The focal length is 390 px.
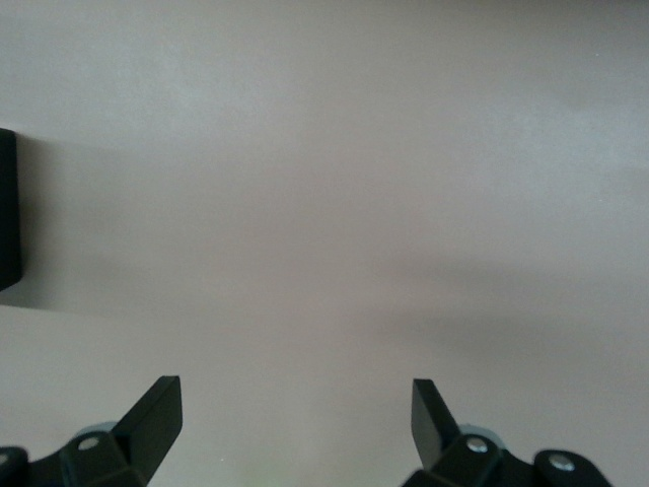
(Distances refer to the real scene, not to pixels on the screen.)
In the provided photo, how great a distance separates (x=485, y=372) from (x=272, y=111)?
497 mm

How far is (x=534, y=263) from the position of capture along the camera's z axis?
1.846 ft

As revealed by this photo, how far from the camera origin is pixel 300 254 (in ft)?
1.862

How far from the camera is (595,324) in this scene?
1.900ft

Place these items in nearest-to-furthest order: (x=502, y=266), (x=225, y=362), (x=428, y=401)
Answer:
(x=428, y=401)
(x=502, y=266)
(x=225, y=362)

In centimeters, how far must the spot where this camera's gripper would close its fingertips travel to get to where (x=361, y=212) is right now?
40.8

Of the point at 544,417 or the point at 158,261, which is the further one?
the point at 544,417

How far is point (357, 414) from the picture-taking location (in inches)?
24.36

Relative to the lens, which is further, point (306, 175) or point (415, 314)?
point (415, 314)

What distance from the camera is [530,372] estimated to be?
0.597 m

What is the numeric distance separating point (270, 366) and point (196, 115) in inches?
15.06

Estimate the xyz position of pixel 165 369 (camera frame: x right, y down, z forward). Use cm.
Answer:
(-25.2, 19.5, 61.0)

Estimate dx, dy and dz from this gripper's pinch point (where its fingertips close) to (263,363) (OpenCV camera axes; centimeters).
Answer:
(-8.8, 12.3, 44.0)

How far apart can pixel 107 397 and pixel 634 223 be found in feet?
2.734

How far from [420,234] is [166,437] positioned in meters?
0.470

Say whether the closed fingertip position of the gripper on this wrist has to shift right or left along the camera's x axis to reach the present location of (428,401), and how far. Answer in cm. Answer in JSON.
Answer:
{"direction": "right", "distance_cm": 4.4}

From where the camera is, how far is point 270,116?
529 millimetres

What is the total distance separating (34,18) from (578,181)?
0.759 meters

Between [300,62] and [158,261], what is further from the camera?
[158,261]

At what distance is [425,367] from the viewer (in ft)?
1.966

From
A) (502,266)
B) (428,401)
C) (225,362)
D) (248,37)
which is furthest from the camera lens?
(225,362)

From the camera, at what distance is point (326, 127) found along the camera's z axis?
53.1 cm

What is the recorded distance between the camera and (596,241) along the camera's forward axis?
1.819 ft

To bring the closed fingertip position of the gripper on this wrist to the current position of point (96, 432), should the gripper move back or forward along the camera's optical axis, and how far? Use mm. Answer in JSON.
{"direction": "back", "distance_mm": 39}

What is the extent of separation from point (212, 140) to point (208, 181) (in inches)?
2.20

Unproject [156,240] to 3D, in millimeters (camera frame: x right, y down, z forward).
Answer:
(-248, -6, 568)

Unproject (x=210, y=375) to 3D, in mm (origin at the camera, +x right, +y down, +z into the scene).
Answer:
(-182, 204, 611)
